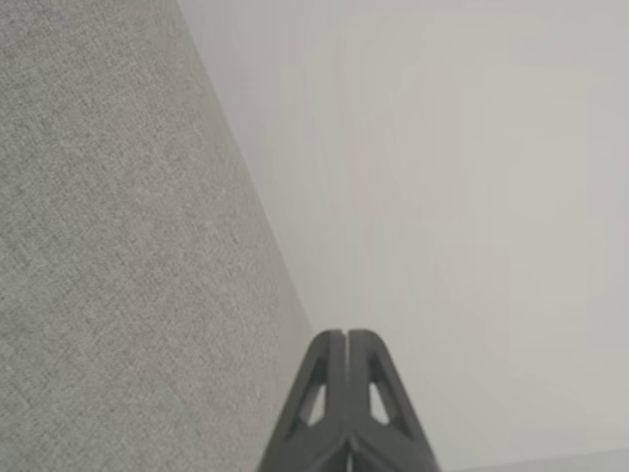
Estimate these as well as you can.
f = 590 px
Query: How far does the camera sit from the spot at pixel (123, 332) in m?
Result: around 0.238 meters
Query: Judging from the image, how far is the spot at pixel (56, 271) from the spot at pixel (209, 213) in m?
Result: around 0.129 meters
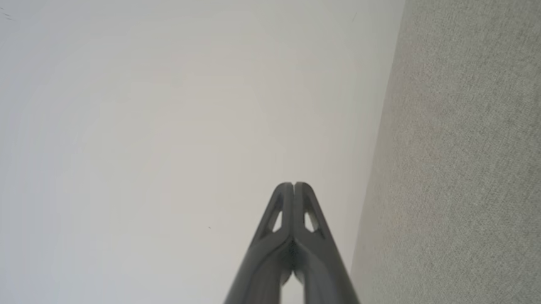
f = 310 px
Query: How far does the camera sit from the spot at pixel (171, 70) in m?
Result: around 0.537 meters
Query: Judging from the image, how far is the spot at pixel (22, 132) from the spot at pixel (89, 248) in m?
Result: around 0.282 meters
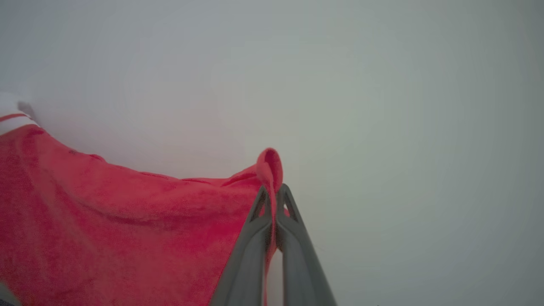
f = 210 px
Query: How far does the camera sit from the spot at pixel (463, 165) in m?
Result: around 0.225 meters
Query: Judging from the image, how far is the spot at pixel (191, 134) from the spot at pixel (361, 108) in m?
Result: around 0.210 meters
